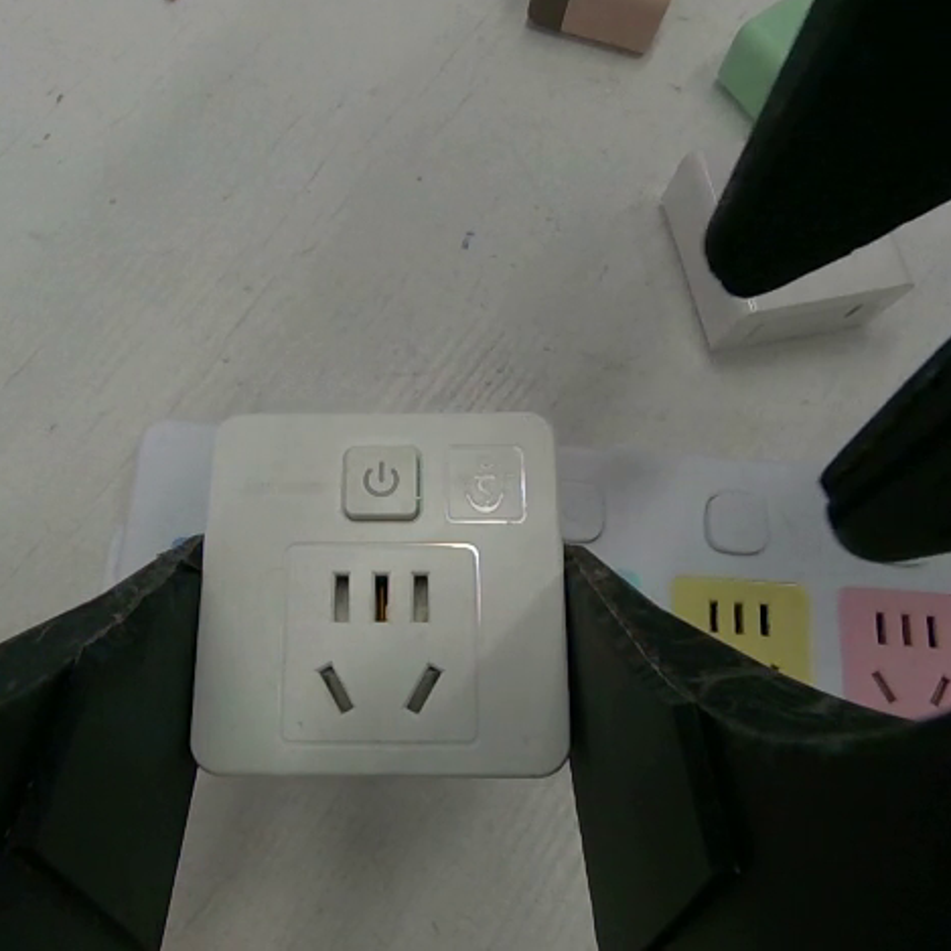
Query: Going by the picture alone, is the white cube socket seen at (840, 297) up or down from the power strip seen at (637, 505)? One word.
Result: up
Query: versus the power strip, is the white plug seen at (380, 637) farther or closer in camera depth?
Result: closer
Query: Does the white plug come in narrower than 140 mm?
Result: Yes.
